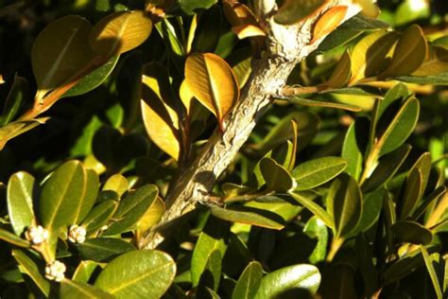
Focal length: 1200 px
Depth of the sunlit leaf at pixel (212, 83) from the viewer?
Roughly 0.240m.
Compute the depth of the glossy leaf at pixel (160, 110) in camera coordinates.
I'd estimate 0.261m.
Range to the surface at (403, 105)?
It's roughly 0.276m from the lens.
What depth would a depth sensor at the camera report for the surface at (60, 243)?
Depth: 0.226m.
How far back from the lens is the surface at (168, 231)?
Roughly 0.257m from the viewpoint.
